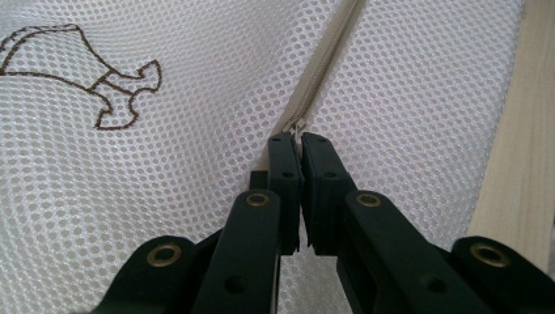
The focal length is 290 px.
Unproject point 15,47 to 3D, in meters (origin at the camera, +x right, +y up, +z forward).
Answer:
(-0.130, 0.054, 0.140)

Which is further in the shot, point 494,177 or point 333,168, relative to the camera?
point 494,177

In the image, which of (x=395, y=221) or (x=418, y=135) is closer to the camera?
(x=395, y=221)

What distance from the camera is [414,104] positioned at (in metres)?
0.129

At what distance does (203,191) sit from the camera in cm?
11.2

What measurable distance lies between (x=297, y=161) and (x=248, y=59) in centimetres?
7.3

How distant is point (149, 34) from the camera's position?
0.162 metres

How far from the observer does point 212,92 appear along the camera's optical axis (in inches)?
5.43

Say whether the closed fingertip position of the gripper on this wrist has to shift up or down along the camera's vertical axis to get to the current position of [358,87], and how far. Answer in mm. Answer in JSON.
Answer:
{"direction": "up", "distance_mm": 34}

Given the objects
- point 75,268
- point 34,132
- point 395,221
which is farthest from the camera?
point 34,132

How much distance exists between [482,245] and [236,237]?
52 millimetres

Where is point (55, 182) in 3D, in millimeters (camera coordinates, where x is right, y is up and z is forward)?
(-95, -11, 121)

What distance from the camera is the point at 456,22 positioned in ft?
0.489

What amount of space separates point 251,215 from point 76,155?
107mm

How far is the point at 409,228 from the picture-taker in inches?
2.43

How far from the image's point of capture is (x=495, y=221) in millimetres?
133

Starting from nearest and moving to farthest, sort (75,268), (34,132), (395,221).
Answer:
(395,221), (75,268), (34,132)

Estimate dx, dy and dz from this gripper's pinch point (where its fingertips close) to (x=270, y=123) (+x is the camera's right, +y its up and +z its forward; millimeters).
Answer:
(-13, 16, 4)

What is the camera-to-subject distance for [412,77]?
0.441ft

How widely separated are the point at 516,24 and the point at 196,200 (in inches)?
7.41

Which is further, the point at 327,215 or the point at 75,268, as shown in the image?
the point at 75,268

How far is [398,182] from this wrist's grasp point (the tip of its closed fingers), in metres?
0.040

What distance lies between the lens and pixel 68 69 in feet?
0.464

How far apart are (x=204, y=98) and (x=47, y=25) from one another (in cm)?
10.0

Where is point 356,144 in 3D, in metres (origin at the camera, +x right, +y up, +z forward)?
(0.034, 0.005, 0.122)

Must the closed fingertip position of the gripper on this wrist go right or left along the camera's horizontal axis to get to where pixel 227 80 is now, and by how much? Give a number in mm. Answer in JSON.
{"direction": "left", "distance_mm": 34}

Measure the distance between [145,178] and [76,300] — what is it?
0.048 meters
